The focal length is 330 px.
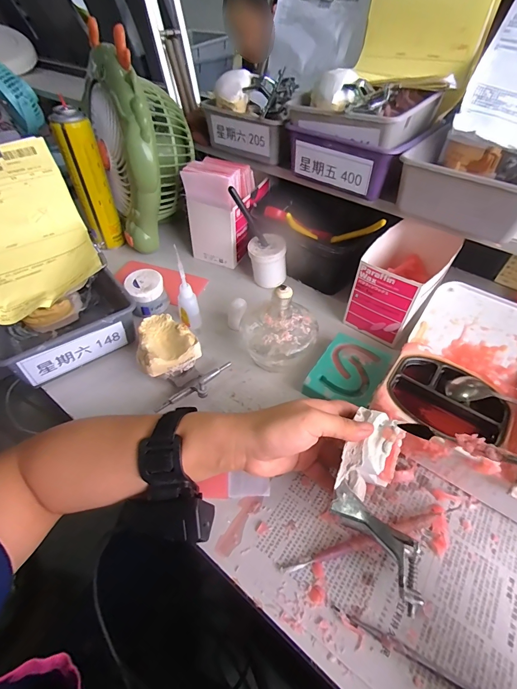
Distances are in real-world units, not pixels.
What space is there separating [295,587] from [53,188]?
532 millimetres

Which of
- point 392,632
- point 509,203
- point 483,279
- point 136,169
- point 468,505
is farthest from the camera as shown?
point 483,279

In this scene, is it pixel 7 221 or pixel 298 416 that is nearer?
pixel 298 416

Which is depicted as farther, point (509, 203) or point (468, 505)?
point (509, 203)

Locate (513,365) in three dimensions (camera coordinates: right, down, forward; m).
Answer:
(0.290, 0.024, 0.377)

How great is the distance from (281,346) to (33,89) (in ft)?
3.786

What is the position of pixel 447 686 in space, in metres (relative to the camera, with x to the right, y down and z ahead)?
(0.134, 0.242, 0.235)

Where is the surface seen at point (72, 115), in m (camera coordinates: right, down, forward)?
(-0.270, -0.332, 0.480)

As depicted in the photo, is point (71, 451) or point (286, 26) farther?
point (286, 26)

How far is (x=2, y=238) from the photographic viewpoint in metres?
0.418

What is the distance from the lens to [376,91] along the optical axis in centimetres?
41.4

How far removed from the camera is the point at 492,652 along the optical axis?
9.74 inches

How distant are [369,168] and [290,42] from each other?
1.131 ft

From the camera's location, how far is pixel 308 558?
28.4 cm

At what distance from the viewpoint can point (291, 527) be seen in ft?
0.985

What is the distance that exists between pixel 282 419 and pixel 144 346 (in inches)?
7.69

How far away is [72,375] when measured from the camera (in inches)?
15.79

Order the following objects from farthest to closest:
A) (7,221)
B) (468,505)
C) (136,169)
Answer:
(136,169)
(7,221)
(468,505)

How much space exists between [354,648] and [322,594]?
0.124 ft

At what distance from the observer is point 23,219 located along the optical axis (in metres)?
0.422

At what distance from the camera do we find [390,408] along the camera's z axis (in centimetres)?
32.3

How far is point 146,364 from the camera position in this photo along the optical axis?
1.202 feet

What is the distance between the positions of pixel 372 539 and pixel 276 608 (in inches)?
3.82
